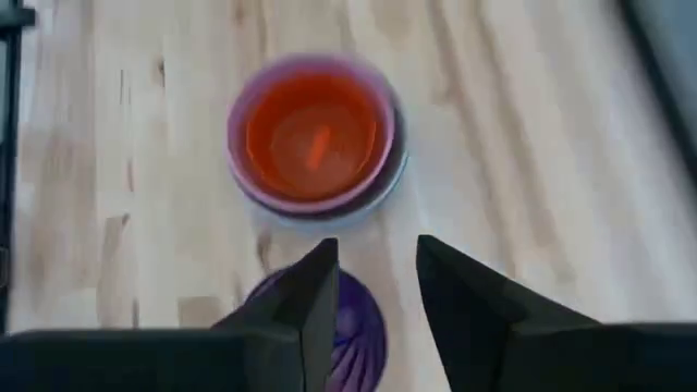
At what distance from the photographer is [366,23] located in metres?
0.427

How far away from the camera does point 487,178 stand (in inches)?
14.78

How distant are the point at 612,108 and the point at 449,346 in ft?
1.390

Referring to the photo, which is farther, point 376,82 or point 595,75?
point 595,75

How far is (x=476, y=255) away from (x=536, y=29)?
0.909ft

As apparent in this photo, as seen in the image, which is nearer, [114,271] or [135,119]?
[114,271]

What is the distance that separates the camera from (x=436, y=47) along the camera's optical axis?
1.358 feet

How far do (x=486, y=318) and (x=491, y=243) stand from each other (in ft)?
1.051

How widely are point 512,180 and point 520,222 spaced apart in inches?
1.80

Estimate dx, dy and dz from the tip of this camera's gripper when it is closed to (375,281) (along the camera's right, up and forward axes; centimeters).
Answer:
(1.7, -6.9, 25.0)

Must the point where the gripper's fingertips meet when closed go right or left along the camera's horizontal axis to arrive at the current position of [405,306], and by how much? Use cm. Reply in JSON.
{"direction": "right", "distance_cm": 4.7}

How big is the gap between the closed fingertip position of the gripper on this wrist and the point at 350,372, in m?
0.260

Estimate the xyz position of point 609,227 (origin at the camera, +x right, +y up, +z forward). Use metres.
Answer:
(0.267, -0.033, 0.356)

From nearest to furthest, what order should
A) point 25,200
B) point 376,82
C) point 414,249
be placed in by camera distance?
point 376,82 → point 414,249 → point 25,200

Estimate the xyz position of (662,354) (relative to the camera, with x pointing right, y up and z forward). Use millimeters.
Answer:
(31, -16, 35)

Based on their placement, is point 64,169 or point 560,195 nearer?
point 560,195

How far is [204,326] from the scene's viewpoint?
0.359 meters

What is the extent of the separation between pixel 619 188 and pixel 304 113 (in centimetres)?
33.9

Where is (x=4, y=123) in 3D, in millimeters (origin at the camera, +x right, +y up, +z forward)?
(-417, 87, 423)

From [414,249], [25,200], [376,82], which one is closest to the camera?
[376,82]

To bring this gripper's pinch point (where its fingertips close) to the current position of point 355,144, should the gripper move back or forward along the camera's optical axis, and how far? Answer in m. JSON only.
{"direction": "forward", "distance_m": 0.247}

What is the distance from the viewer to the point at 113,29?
1.473 feet

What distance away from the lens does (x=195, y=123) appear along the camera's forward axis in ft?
1.350

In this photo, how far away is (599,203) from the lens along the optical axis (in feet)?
1.186

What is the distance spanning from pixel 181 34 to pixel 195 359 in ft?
1.649

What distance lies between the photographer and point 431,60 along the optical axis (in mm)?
411

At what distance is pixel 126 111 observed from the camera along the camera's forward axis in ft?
1.382
